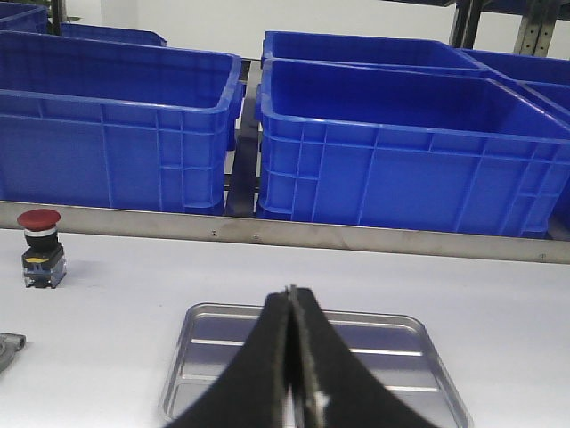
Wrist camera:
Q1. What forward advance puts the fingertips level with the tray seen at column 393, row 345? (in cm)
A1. 25.6 cm.

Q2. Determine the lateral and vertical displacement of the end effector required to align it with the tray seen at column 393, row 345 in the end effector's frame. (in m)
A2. 0.103 m to the right, 0.208 m down.

